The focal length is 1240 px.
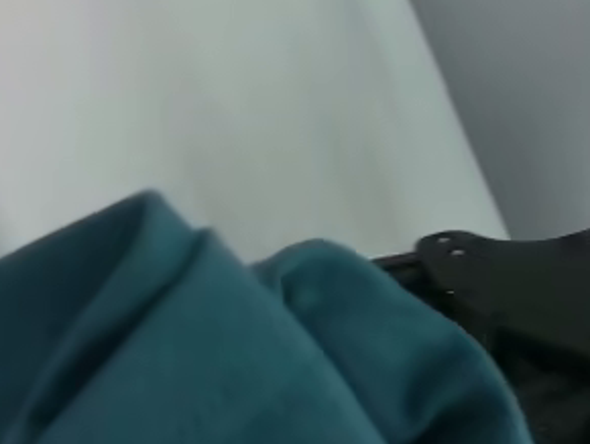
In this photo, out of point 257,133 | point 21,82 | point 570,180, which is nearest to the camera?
point 21,82

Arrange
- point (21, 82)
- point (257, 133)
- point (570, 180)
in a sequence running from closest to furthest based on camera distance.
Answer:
point (21, 82), point (257, 133), point (570, 180)

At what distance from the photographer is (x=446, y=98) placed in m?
0.642

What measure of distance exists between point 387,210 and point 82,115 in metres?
0.189

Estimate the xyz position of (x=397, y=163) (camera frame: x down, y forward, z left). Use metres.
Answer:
(-0.027, 0.569, -0.047)

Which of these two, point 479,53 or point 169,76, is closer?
point 169,76

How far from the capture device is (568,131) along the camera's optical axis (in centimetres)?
67.4

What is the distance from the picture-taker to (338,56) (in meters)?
0.555

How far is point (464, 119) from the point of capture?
69.3 cm

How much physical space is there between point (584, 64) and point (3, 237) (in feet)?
1.312

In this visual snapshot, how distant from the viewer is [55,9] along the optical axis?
0.400m

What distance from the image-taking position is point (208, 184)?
1.437ft

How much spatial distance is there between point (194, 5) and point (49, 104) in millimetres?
104

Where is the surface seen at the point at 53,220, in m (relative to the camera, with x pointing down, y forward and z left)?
(0.000, 0.368, 0.071)

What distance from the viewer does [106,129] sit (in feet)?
1.317

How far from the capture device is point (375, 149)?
0.556 m

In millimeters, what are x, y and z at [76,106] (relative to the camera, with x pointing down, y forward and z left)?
(-36, 392, 69)

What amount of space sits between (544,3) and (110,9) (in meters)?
0.308

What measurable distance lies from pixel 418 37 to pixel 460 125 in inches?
3.00

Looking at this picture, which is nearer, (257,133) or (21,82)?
(21,82)

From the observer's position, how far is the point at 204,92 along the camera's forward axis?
455 millimetres

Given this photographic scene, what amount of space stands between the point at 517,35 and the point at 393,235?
0.603 feet

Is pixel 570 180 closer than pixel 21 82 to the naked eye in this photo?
No
